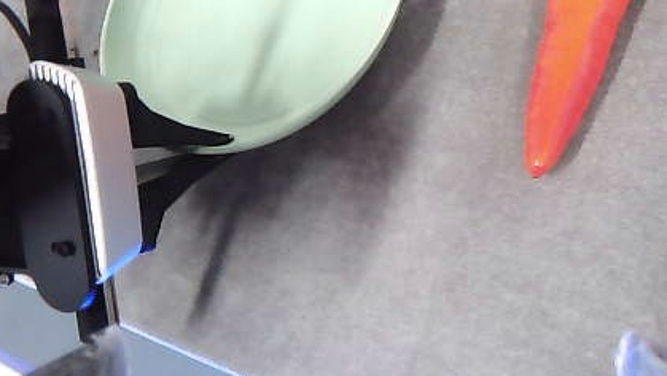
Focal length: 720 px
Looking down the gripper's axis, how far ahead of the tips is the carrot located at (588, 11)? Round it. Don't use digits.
twenty-one centimetres
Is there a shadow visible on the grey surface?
Yes, dark shadows are visible on the grey surface.
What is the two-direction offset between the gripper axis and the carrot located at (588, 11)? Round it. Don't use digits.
nine centimetres to the right, four centimetres up
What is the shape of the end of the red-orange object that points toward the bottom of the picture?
It tapers to a narrow, rounded tip.
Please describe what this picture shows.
The picture shows a black and silver robotic gripper at the rim of a pale green dish above a grey surface, with a long red-orange object resembling a carrot or pepper at the upper right.
